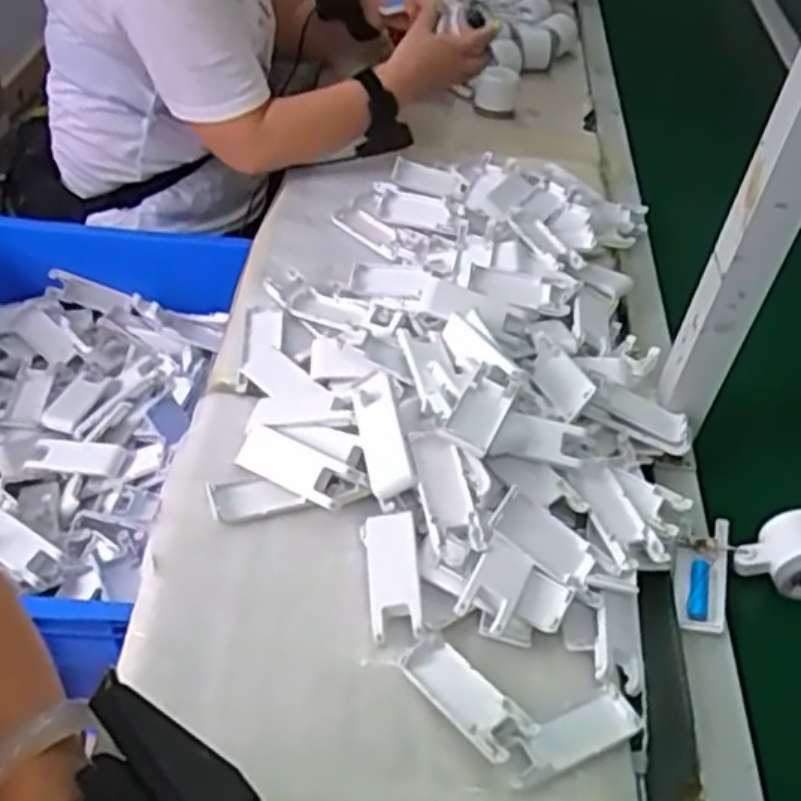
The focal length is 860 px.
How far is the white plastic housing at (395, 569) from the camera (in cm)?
65.6
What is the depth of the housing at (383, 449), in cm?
70.5
